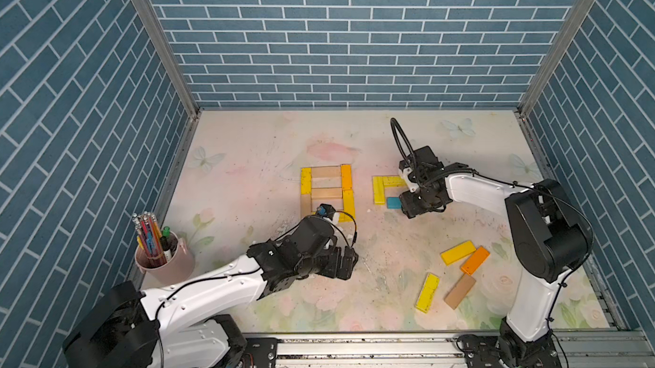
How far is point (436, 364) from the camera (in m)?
0.751
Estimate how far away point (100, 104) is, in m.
0.799
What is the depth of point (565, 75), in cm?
106.0
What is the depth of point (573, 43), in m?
1.023
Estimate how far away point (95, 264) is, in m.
0.782
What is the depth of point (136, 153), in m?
0.940
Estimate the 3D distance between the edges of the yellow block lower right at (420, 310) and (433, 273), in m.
0.090
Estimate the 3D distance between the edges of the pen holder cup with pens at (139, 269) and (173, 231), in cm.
10.7
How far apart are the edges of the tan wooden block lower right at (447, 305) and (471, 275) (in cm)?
9.5
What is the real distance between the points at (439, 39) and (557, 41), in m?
0.354
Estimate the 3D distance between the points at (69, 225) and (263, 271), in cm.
45.1
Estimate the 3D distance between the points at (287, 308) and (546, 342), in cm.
54.5
